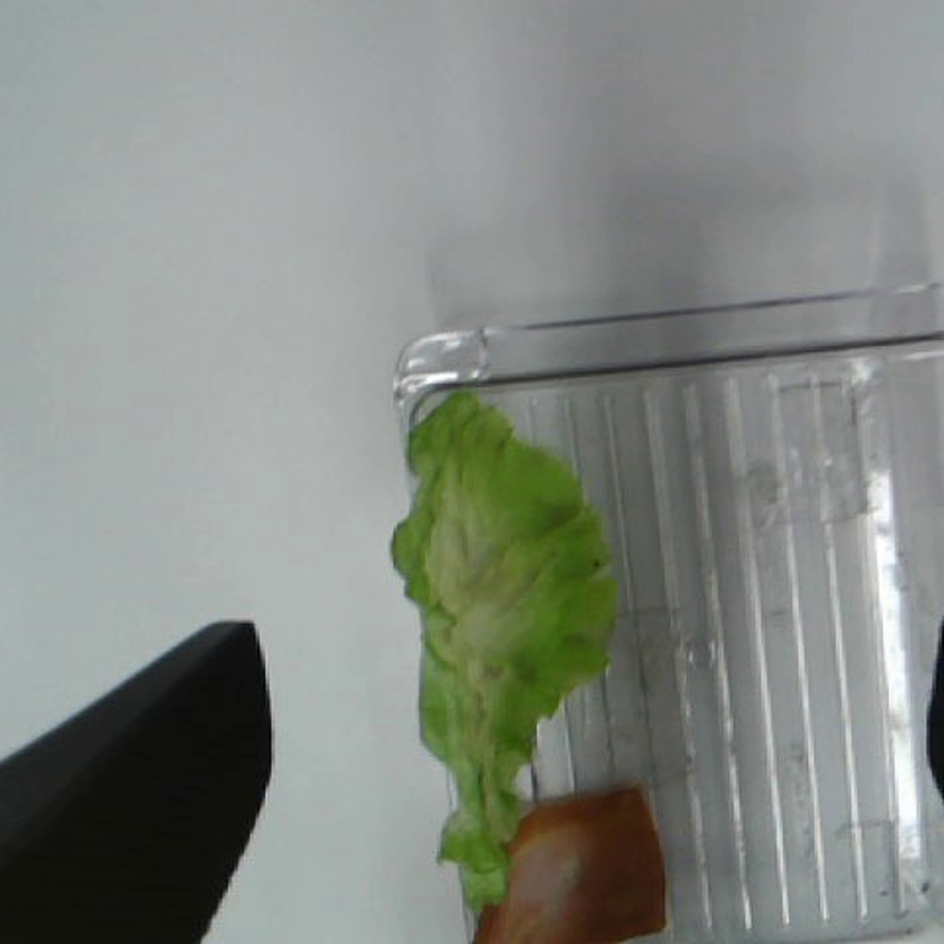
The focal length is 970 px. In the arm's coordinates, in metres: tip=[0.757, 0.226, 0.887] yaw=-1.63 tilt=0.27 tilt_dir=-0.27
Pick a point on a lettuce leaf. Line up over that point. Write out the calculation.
Lettuce leaf: at (498, 549)
Going straight down, the gripper lands at: (556, 495)
Gap right in the picture ≈ -0.014 m
Gap up in the picture ≈ -0.012 m
Picture right, in the arm's axes = (cos(yaw), sin(yaw)) = (cos(-1.63), sin(-1.63)) = (-0.059, -0.998)
Picture up, in the arm's axes = (-sin(yaw), cos(yaw)) = (0.998, -0.059)
Move = gap right × picture right + gap up × picture up = -0.014 × (-0.059, -0.998) + (-0.012) × (0.998, -0.059) = (-0.011, 0.015) m
Goal = tip + move = (0.757, 0.226) + (-0.011, 0.015) = (0.746, 0.241) m
Length of the move = √((-0.011)² + 0.015²) = 0.019 m
Lined up before moving (within 0.02 m)? 0.019 < 0.02, so yes
